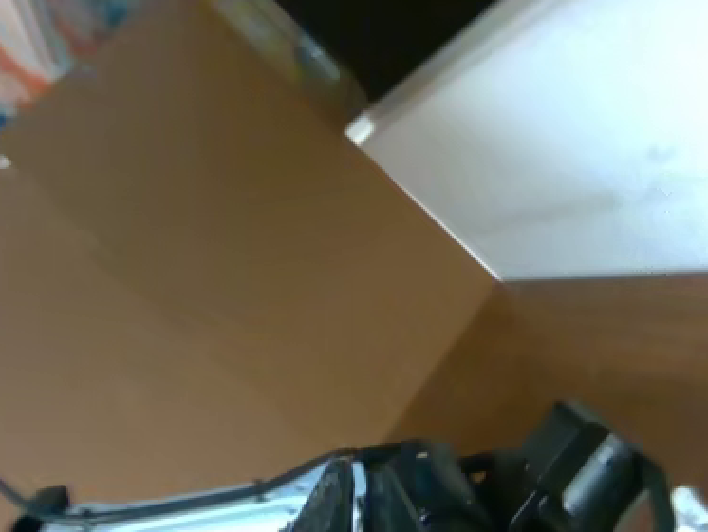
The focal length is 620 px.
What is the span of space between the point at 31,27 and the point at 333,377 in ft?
2.31

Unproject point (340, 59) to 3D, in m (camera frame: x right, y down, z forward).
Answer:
(-0.019, -0.307, 0.918)

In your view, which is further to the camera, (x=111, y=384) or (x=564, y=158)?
(x=111, y=384)

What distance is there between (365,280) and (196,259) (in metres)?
0.27

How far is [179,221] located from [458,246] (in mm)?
467

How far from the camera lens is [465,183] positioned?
0.94 meters

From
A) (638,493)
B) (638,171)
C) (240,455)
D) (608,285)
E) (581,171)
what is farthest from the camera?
(240,455)

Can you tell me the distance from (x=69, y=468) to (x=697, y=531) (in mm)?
776

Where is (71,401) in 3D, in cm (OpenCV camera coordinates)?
(-38.9, 18.7, 85.1)

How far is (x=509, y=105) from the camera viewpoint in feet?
2.43

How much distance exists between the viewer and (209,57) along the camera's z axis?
3.026 feet

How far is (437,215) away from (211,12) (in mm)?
494

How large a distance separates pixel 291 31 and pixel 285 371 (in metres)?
0.53

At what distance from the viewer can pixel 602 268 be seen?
87.5cm

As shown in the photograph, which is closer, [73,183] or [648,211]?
[648,211]

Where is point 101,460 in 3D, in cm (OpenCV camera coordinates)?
(-35.3, 27.2, 86.4)

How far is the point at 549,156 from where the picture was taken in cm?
76.4

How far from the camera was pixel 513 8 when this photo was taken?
0.62 metres

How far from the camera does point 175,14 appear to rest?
90.8 cm

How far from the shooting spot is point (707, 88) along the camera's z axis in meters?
0.54

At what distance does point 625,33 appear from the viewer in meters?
0.55

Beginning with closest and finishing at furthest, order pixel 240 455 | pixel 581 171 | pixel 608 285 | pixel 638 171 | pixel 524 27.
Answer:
1. pixel 524 27
2. pixel 638 171
3. pixel 581 171
4. pixel 608 285
5. pixel 240 455

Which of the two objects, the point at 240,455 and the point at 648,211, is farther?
the point at 240,455
